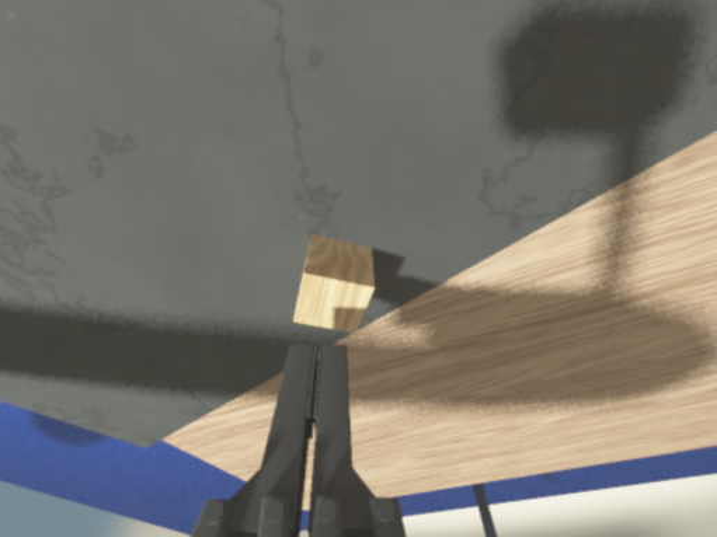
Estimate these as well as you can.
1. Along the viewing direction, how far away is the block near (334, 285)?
Approx. 137 mm.
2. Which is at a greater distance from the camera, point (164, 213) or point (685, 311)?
Point (685, 311).
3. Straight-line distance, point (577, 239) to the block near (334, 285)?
Approx. 133 mm.
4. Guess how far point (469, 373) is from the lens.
Approx. 242 mm.
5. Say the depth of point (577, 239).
Approx. 164 mm.
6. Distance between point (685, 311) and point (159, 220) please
Approx. 322 mm.
